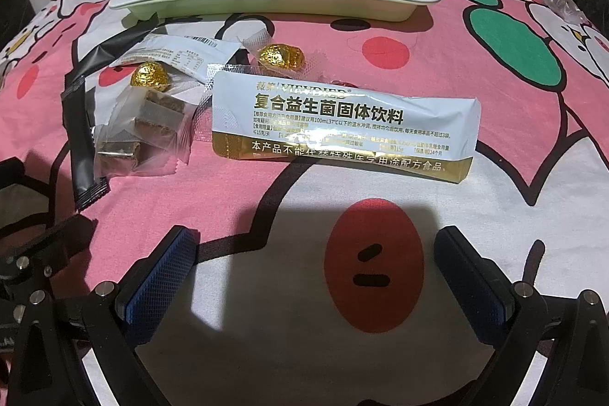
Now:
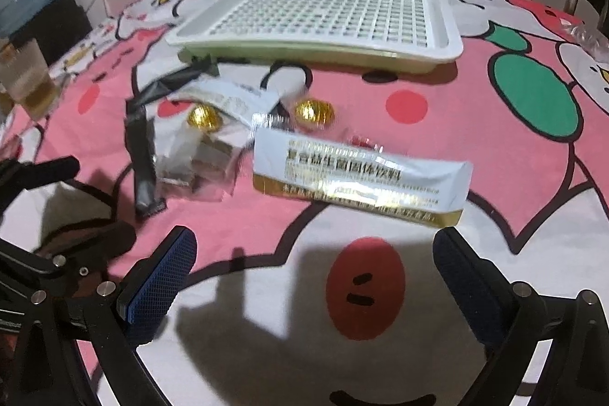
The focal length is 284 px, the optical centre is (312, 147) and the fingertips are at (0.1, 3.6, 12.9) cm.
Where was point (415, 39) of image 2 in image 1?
out of view
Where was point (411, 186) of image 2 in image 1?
[415, 130]
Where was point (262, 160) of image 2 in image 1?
[223, 114]
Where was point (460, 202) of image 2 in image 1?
[471, 149]
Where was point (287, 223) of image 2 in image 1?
[262, 192]
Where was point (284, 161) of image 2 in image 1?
[252, 111]
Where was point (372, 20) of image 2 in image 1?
out of view
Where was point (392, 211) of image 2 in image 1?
[396, 162]
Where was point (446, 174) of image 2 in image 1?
[456, 112]
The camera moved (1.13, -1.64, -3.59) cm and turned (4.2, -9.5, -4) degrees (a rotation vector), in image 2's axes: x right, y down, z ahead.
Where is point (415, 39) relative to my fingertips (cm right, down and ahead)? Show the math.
In image 1: out of view, so can't triangulate
Depth by eye ≈ 26.7 cm
Right of the camera ≈ 10.8 cm
Down from the camera ≈ -11.2 cm
From the fingertips = (right, down, depth) - fingertips = (10.8, -11.2, 26.7) - (0.1, 3.6, 12.9) = (10.7, -14.8, 13.8) cm
Is that point where the fingertips would close? no
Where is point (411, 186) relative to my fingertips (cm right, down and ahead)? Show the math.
In image 1: (415, 130)
Lens distortion: small
With the camera's turn undone = (415, 130) rotated by (-4.2, 9.5, 4) degrees = (472, 160)
Parallax in x = 472 - 411 = 61 px
Pixels from centre = 472 - 312 = 160 px
Depth = (focal length · move right - pixels from centre · move ahead) / parallax = (284 · 1.13 - 160 · (-3.59)) / 61 = (320.92 - (-574.4)) / 61 = 895.32 / 61 = 14.7 cm
Right of the camera ≈ 5.4 cm
Down from the camera ≈ 2.2 cm
From the fingertips = (right, down, depth) - fingertips = (5.4, 2.2, 14.7) - (0.1, 3.6, 12.9) = (5.3, -1.4, 1.8) cm
Is that point where the fingertips would close? no
